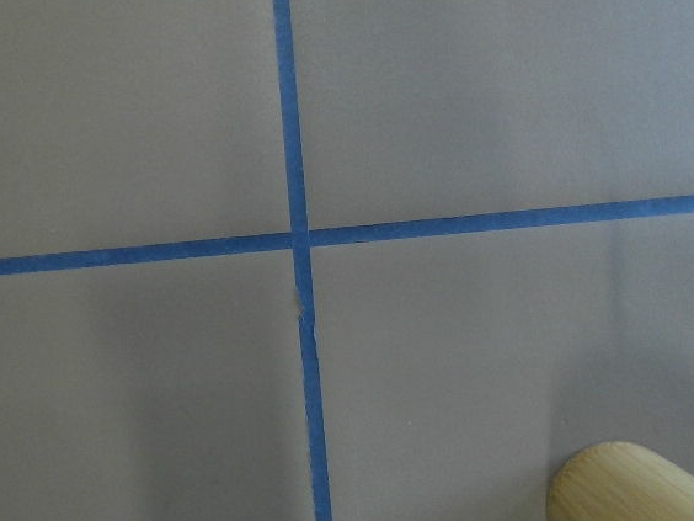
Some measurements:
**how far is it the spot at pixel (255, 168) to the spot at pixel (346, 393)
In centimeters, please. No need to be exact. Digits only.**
14

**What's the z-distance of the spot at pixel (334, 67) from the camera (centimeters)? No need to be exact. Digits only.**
34

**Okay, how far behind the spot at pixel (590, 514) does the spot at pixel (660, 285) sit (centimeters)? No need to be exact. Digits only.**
5

